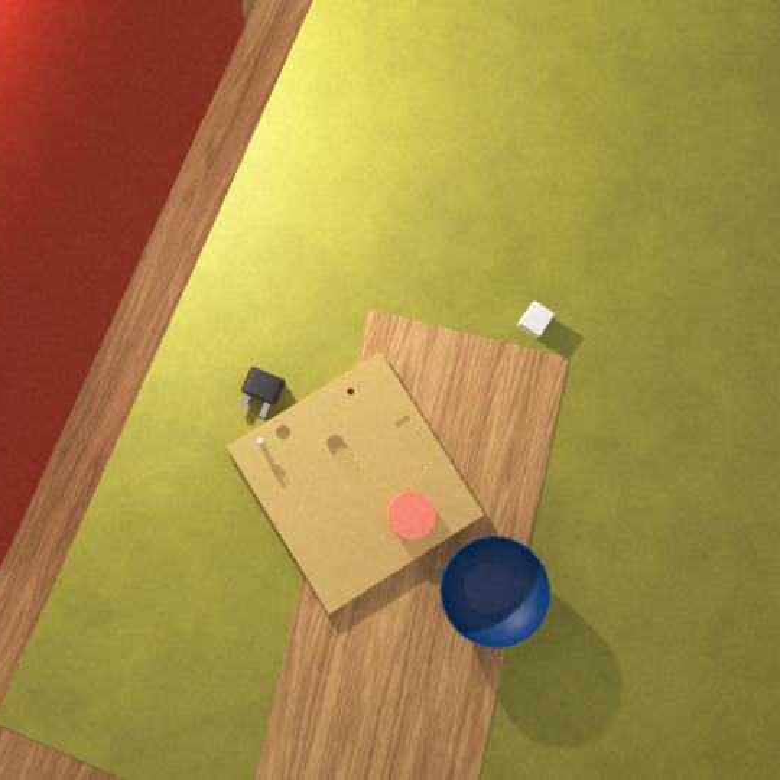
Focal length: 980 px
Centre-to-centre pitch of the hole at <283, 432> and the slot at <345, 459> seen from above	0.069 m
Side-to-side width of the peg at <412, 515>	0.047 m
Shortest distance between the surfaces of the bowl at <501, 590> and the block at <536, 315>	0.211 m
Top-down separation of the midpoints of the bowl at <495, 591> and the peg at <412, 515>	0.109 m
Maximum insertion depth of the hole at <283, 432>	0.009 m
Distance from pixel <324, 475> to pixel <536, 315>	0.276 m
